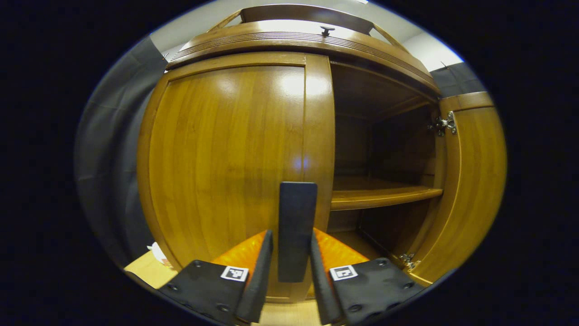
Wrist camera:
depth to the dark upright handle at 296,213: 12.0 cm
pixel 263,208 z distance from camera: 15.1 cm
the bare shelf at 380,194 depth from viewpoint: 18.5 cm
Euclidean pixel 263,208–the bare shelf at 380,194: 17.0 cm
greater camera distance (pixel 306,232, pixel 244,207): pixel 244,207
